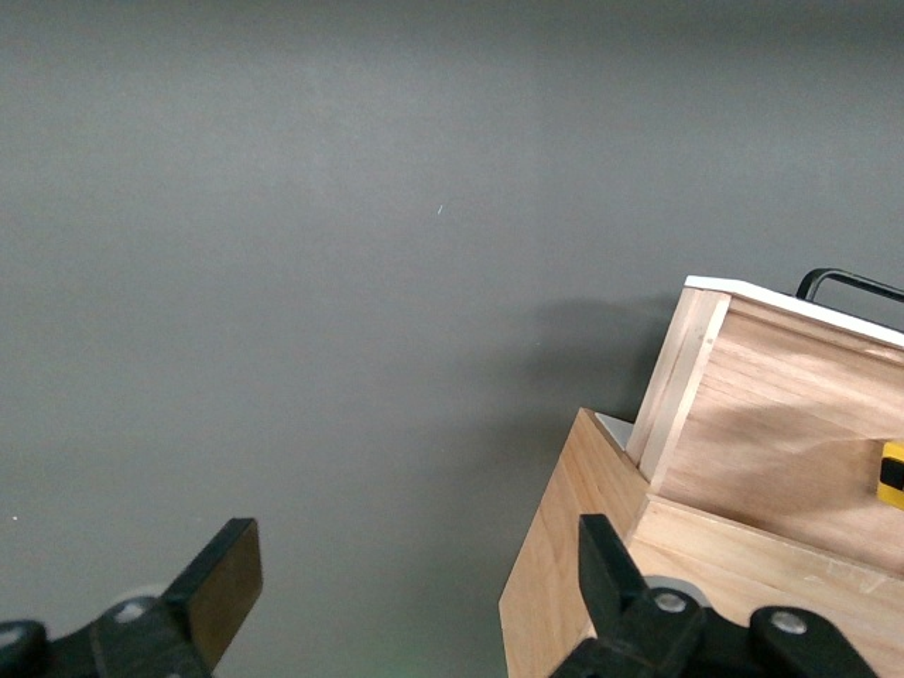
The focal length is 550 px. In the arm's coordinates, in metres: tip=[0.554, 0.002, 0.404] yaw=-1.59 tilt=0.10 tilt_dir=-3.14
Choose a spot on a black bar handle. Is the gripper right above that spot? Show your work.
Black bar handle: pixel (817, 276)
Where the gripper would land: (445, 332)
Offset right in the picture: about 0.285 m
Offset up in the picture: about 0.063 m
Picture right, in the arm's axes = (cos(yaw), sin(yaw)) = (cos(-1.59), sin(-1.59)) = (-0.019, -1.000)
Picture up, in the arm's axes = (-sin(yaw), cos(yaw)) = (1.000, -0.019)
Move = offset right * picture right + offset up * picture up = 0.285 * (-0.019, -1.000) + 0.063 * (1.000, -0.019) = (0.058, -0.286) m
New position = tip + move = (0.554, 0.002) + (0.058, -0.286) = (0.612, -0.284) m
Length of the move = sqrt(0.058^2 + (-0.286)^2) = 0.292 m
Lined up (within 0.02 m)? 0.292 >= 0.02, so no
